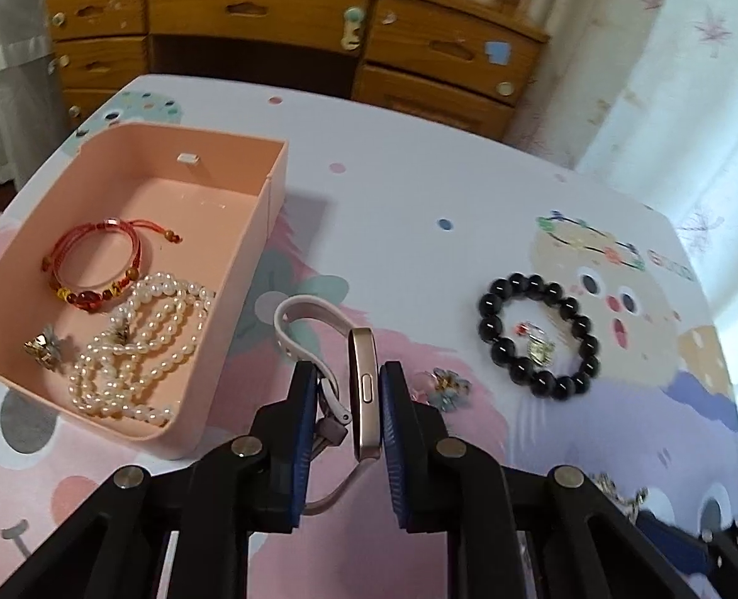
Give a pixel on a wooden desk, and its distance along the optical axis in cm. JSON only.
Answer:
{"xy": [294, 19], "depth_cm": 59.7}

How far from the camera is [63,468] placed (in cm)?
12.8

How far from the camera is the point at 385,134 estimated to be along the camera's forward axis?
321mm

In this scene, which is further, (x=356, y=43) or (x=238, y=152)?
(x=356, y=43)

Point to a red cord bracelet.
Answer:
(98, 259)

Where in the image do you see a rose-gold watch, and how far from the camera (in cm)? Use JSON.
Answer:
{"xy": [363, 394], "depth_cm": 11.0}

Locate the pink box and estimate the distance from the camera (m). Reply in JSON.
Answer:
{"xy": [243, 252], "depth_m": 0.174}

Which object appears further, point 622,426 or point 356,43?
point 356,43

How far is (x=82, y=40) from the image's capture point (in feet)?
1.94

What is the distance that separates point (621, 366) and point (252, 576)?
0.859ft

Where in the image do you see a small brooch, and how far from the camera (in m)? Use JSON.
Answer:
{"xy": [45, 346], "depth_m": 0.142}

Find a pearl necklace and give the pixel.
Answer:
[142,346]

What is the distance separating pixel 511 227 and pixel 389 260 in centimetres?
11.5

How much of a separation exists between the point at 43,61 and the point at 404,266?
3.885 feet

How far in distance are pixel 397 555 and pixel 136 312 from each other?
0.18 meters

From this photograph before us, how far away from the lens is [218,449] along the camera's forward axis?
0.254 feet

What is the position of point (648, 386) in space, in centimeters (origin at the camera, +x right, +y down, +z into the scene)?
(21.0, 6.8, 23.0)

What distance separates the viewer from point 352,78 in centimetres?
71.1

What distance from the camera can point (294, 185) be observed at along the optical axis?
26.0 cm

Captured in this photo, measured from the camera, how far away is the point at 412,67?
0.67 meters

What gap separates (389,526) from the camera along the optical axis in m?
0.15

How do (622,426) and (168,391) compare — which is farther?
(622,426)

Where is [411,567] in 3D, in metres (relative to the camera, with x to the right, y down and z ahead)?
(0.021, 0.122, 0.145)
